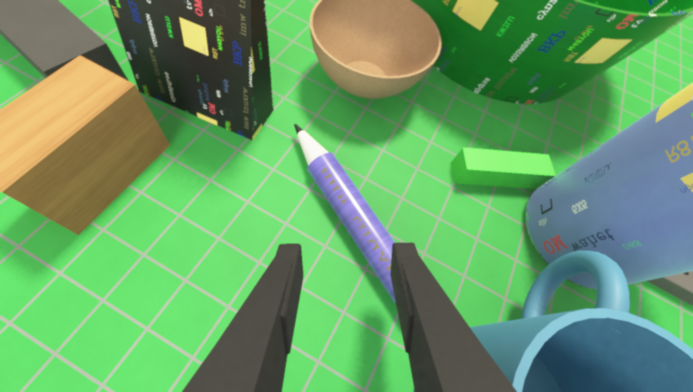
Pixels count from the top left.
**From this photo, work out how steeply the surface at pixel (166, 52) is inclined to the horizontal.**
79 degrees.

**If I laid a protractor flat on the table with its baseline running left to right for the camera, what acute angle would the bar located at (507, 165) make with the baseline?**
0 degrees.

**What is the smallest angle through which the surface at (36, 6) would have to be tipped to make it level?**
0 degrees.

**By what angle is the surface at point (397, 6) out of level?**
81 degrees.

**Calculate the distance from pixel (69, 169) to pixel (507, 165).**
23.8 cm.

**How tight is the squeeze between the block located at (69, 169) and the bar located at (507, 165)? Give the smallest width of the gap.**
18.4 cm.

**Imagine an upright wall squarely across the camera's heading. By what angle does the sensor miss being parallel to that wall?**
62 degrees.

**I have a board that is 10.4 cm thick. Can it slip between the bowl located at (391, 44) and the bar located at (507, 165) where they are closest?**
No.

